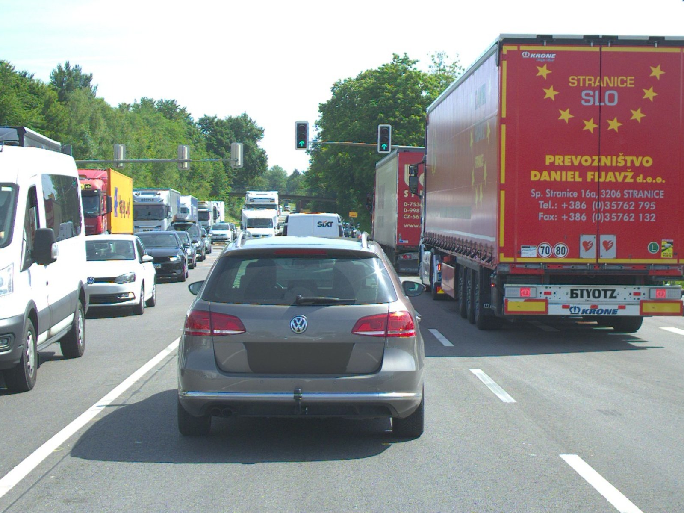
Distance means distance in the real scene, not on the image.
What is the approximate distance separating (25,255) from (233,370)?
17.8ft

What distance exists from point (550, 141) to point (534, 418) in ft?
23.5

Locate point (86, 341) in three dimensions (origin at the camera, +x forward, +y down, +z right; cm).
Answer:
(1803, 104, -314)

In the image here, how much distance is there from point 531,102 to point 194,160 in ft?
205

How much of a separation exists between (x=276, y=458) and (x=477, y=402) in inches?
140

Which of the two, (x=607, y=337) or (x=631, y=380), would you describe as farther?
(x=607, y=337)

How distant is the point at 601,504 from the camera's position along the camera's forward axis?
8.12 metres

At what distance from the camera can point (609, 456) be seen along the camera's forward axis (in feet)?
32.6

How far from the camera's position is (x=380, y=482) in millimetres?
8794

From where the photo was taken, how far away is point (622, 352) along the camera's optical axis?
59.9 ft

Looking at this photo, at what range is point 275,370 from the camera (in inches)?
370

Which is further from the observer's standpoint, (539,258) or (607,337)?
(607,337)

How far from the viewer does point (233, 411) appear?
9421 mm

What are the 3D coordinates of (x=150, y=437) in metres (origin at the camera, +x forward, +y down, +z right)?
(10.60, 1.30, -1.38)

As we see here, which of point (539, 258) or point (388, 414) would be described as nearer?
point (388, 414)

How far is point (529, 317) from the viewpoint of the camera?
18.7 m

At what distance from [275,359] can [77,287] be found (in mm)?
7402

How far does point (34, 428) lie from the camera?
1121 centimetres

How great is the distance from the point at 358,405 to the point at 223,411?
0.86 m

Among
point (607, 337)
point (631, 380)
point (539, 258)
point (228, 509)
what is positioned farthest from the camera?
point (607, 337)

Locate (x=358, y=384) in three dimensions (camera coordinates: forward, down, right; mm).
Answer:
(9357, 815, 105)

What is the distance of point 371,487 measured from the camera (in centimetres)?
867

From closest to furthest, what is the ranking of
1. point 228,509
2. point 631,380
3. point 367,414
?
1. point 228,509
2. point 367,414
3. point 631,380
